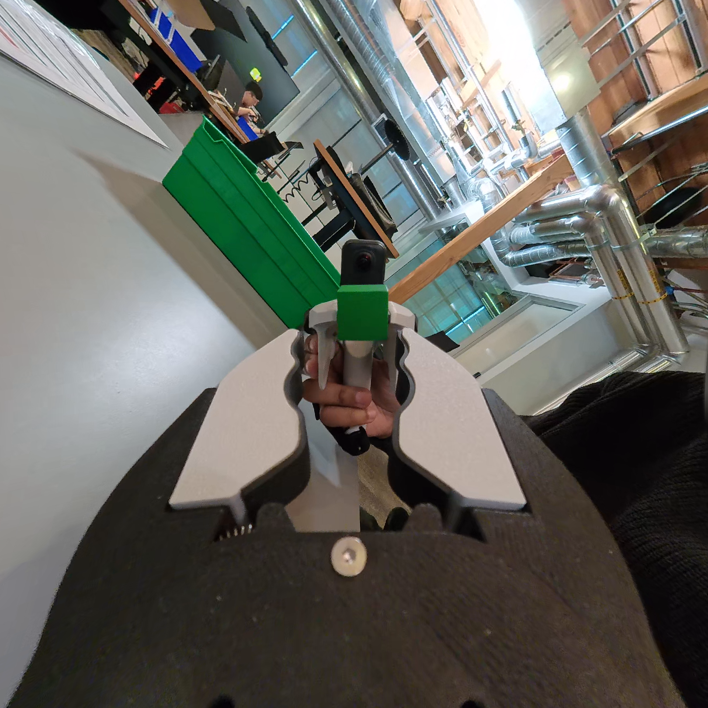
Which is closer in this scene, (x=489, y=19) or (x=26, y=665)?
(x=26, y=665)

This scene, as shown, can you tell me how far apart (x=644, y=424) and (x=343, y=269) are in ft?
1.123

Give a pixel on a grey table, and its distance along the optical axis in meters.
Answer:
(96, 344), 0.167 meters

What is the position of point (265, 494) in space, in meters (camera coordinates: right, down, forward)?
(-0.020, 0.031, 0.066)

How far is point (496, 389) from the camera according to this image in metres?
3.143

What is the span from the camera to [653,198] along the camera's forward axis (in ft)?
8.926

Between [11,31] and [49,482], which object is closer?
[49,482]

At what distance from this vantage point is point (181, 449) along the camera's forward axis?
0.073 metres

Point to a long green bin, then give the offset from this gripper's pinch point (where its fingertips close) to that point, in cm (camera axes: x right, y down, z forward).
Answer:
[245,214], offset (-14.8, -18.0, 26.2)

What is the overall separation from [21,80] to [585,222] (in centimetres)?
312.7

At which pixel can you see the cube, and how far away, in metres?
[362, 312], 0.148 metres

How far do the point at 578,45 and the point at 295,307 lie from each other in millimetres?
2973

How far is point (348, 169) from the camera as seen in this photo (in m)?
2.484

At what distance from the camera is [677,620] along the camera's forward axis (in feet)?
0.635

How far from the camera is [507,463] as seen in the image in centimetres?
6.9

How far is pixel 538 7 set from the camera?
1.918 metres

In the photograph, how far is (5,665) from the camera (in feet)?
0.268

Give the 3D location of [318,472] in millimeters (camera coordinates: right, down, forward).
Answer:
(-33, 109, 273)

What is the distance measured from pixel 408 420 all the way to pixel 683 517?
0.991 ft

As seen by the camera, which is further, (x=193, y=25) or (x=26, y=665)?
(x=193, y=25)
